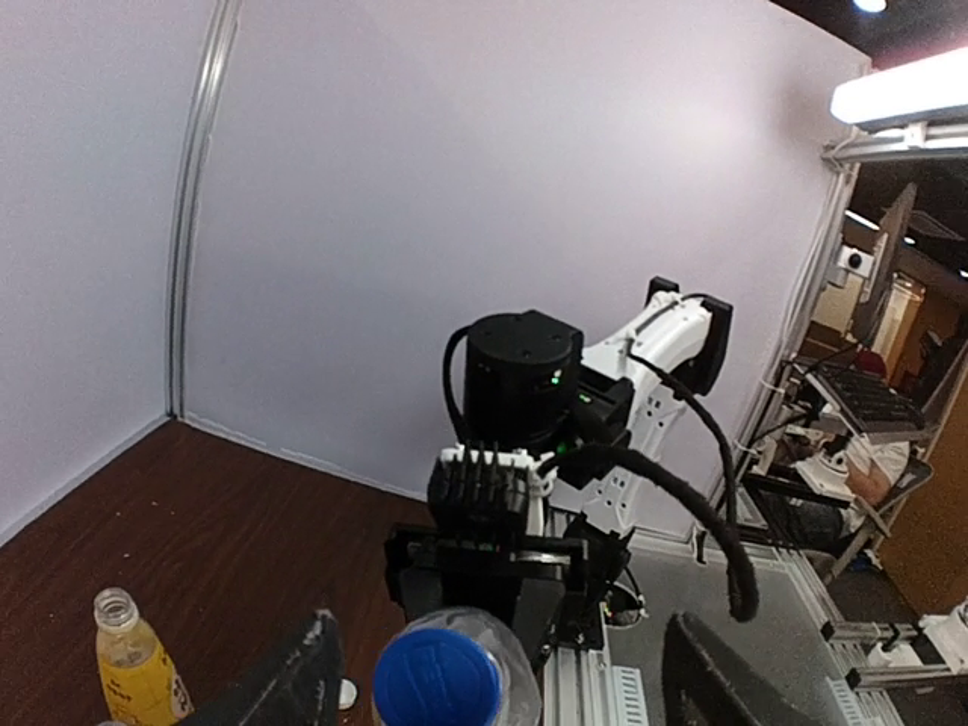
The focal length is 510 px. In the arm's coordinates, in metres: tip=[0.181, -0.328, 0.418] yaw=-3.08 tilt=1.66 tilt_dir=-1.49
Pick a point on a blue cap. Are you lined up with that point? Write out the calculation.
Blue cap: pixel (439, 679)
Where the gripper would land, going straight down: (487, 683)
Offset right in the picture ≈ -0.011 m
Offset up in the picture ≈ 0.001 m
Picture right, in the arm's axes = (cos(yaw), sin(yaw)) = (cos(-3.08), sin(-3.08)) = (-0.998, -0.062)
Picture up, in the arm's axes = (-sin(yaw), cos(yaw)) = (0.062, -0.998)
Move = offset right * picture right + offset up * picture up = -0.011 * (-0.998, -0.062) + 0.001 * (0.062, -0.998) = (0.011, 0.000) m
Goal = tip + move = (0.181, -0.328) + (0.011, 0.000) = (0.192, -0.328) m
Distance to move = sqrt(0.011^2 + 0.000^2) = 0.011 m
Lined up (within 0.02 m)? 0.011 < 0.02, so yes
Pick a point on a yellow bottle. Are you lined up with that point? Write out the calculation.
Yellow bottle: pixel (145, 694)
Where the gripper would land, going straight down: (487, 683)
Offset right in the picture ≈ -0.195 m
Offset up in the picture ≈ 0.089 m (measured parallel to the ground, though from here the point appears below the landing spot)
Picture right, in the arm's axes = (cos(yaw), sin(yaw)) = (cos(-3.08), sin(-3.08)) = (-0.998, -0.062)
Picture up, in the arm's axes = (-sin(yaw), cos(yaw)) = (0.062, -0.998)
Move = offset right * picture right + offset up * picture up = -0.195 * (-0.998, -0.062) + 0.089 * (0.062, -0.998) = (0.200, -0.077) m
Goal = tip + move = (0.181, -0.328) + (0.200, -0.077) = (0.381, -0.405) m
Distance to move = sqrt(0.200^2 + (-0.077)^2) = 0.214 m
Lined up (within 0.02 m)? 0.214 >= 0.02, so no
